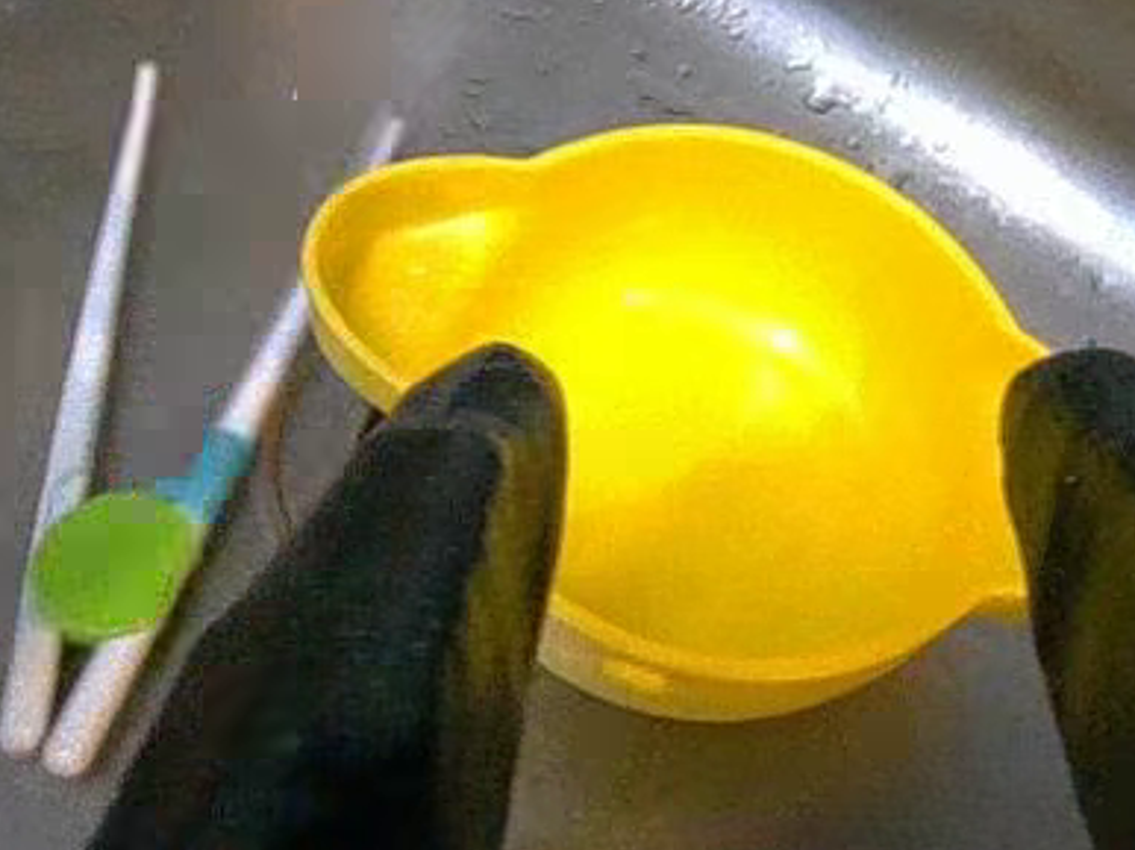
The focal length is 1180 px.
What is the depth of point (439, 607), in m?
0.066
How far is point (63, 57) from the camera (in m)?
0.248
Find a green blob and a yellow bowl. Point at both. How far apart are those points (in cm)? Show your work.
Green blob: at (116, 557), depth ≈ 19.1 cm
Yellow bowl: at (780, 357), depth ≈ 23.2 cm
Offset across the image ≈ 11.6 cm
Depth offset = 23.2 - 19.1 = 4.1 cm
Distance = sqrt(offset across the image^2 + depth offset^2) = sqrt(11.6^2 + 4.1^2) = 12.3 cm
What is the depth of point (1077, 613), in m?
0.085
